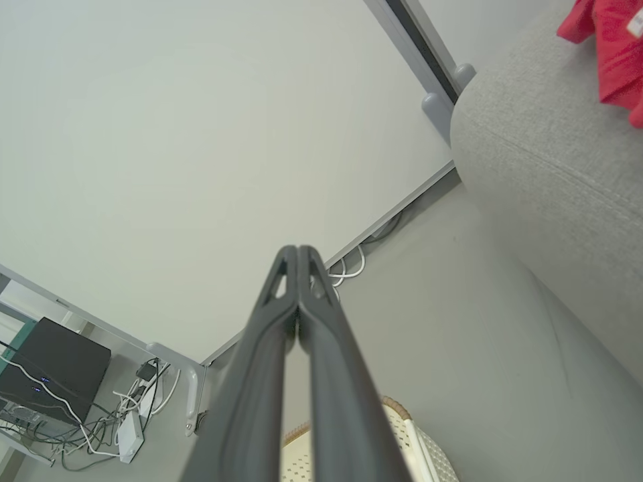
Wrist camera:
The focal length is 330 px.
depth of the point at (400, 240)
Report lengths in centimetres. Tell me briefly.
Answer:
The distance between the lens and the point at (400, 240) is 83.7 cm.
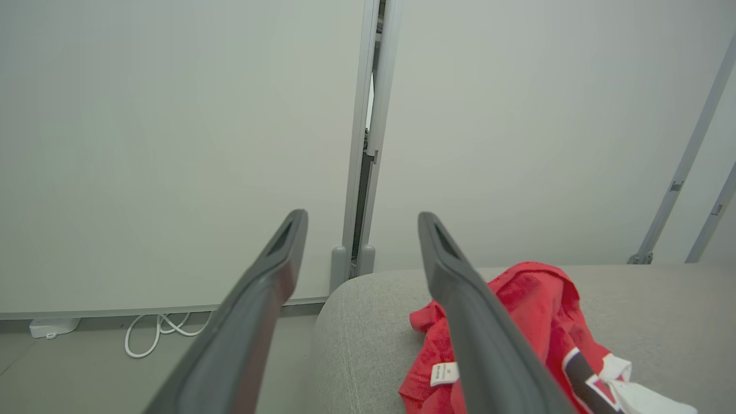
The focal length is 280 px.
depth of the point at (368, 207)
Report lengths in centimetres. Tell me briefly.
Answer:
The distance between the lens and the point at (368, 207) is 72.7 cm.
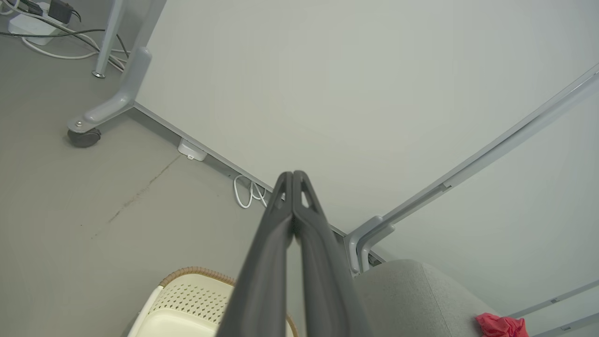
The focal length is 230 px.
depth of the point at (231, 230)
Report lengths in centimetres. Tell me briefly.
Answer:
The distance between the lens and the point at (231, 230) is 70.9 cm.
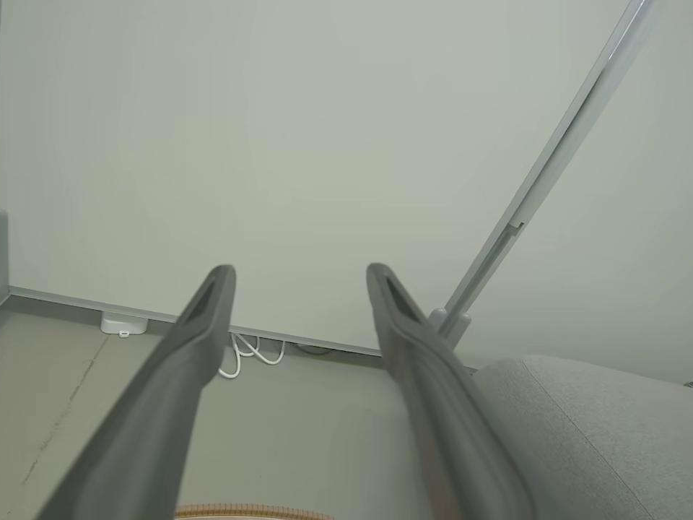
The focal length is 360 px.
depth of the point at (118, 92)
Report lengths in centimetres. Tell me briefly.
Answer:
The distance between the lens and the point at (118, 92) is 51.3 cm.
